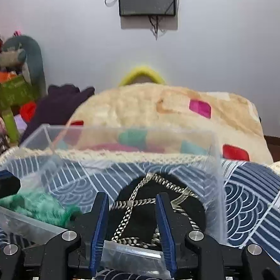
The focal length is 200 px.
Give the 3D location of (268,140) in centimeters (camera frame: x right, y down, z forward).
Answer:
(118.2, -1.0, 152.3)

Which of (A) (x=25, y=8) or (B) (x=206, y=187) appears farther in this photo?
(A) (x=25, y=8)

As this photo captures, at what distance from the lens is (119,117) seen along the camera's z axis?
0.672m

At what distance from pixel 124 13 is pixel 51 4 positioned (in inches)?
26.73

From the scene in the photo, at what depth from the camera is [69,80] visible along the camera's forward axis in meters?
1.610

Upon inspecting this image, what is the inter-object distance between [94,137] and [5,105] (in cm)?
143.2

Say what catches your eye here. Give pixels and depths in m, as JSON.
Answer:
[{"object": "black pouch", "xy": [136, 217], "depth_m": 0.177}, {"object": "box", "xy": [218, 195], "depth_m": 0.153}]

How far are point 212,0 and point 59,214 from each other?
59.59 inches

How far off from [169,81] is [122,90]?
791 millimetres

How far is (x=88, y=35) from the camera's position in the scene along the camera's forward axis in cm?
137.0

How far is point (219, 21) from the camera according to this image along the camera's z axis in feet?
3.728

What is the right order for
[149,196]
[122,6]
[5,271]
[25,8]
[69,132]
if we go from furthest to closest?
[25,8]
[122,6]
[69,132]
[149,196]
[5,271]

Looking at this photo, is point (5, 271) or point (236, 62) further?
point (236, 62)

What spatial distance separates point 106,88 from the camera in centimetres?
160.0

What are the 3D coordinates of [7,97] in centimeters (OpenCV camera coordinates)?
(-102.8, -35.2, 126.2)

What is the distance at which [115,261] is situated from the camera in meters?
0.144

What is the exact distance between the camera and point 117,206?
0.666ft

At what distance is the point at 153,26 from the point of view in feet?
4.141
